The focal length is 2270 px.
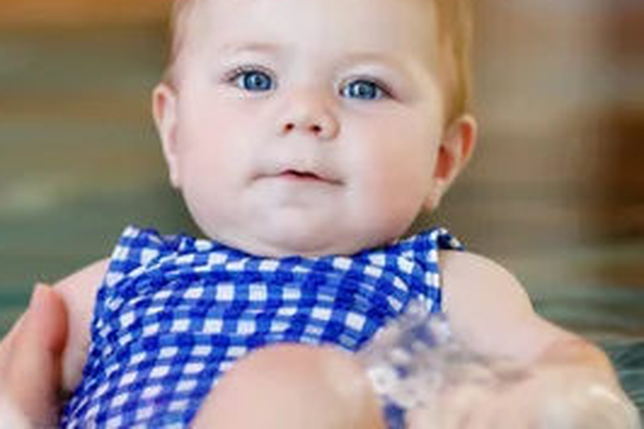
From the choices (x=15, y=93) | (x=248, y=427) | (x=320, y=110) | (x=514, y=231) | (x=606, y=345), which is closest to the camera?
(x=248, y=427)

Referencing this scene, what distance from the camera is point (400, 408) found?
5.21ft

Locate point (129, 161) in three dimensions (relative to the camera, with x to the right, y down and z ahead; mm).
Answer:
(-323, -89, 3804)

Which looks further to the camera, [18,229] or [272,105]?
[18,229]

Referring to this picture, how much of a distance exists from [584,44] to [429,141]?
4.59 m

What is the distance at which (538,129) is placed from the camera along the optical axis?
426cm

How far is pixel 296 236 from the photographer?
1734mm

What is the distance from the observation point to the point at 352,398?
57.8 inches

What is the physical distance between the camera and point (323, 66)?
174cm

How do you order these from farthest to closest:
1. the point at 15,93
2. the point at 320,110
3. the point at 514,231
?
the point at 15,93
the point at 514,231
the point at 320,110

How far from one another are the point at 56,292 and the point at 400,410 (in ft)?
1.34

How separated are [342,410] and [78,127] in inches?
115

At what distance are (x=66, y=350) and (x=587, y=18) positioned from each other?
5.72m

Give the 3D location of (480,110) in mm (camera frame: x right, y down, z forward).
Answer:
(322, -212, 4623)

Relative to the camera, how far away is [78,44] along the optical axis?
6064mm

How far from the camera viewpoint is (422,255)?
1.79 meters

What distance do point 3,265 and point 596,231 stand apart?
2.62 ft

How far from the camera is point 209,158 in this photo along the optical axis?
175cm

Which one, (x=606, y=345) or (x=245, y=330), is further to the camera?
(x=606, y=345)

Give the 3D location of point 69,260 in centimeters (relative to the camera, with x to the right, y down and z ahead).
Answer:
(-31, 6, 280)

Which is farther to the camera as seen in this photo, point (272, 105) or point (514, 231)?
point (514, 231)

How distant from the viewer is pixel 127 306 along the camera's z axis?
180cm

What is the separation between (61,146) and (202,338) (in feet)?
7.72
